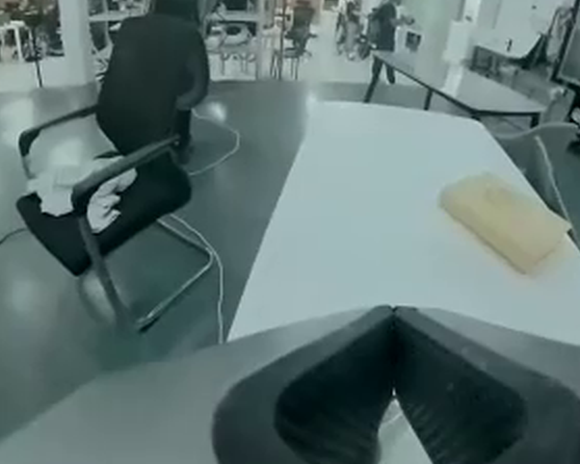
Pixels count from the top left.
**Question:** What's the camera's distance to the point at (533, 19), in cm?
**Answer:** 285.7 centimetres

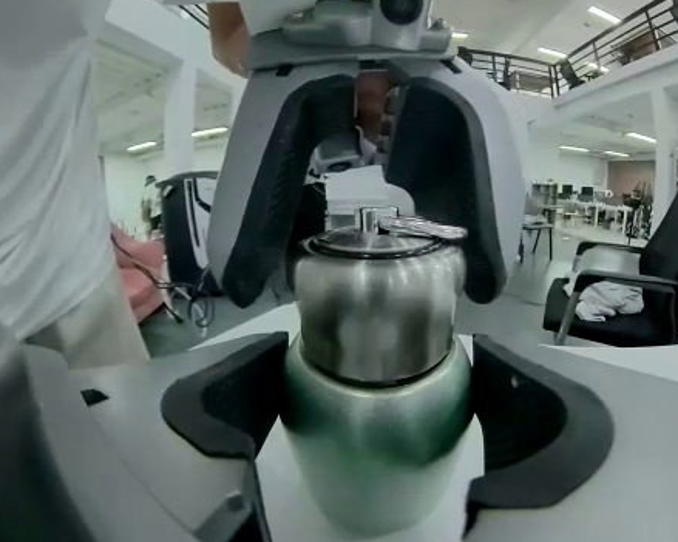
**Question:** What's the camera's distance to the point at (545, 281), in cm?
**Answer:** 193.0 centimetres

